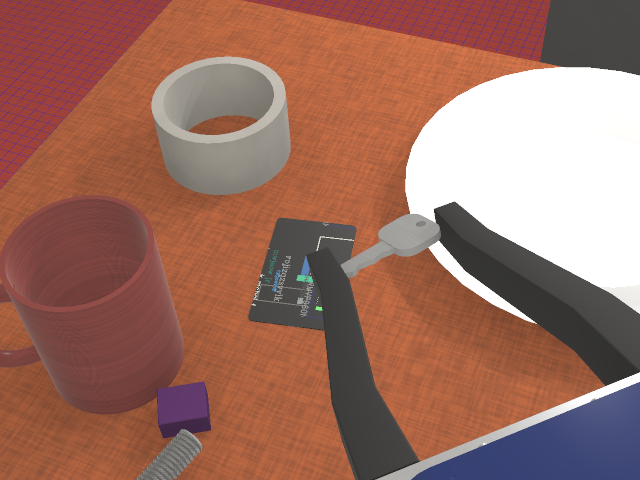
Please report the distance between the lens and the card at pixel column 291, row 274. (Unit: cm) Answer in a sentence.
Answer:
From where the picture was taken, the card at pixel column 291, row 274 is about 55.5 cm away.
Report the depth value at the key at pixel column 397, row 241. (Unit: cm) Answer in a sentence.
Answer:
Relative to the camera, the key at pixel column 397, row 241 sits at a depth of 33.9 cm.
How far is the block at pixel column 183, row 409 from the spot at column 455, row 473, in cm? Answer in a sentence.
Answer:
Taking depth into account, the block at pixel column 183, row 409 and the spot at column 455, row 473 are 27.5 cm apart.
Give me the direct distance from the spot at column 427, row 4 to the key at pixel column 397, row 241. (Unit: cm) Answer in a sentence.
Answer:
The estimated distance from the key at pixel column 397, row 241 to the spot at column 427, row 4 is 214.4 cm.
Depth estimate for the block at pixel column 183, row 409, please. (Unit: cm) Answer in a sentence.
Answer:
The range from the camera to the block at pixel column 183, row 409 is 47.7 cm.
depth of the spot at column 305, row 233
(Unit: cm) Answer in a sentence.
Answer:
In this image, the depth of the spot at column 305, row 233 is roughly 57.8 cm.
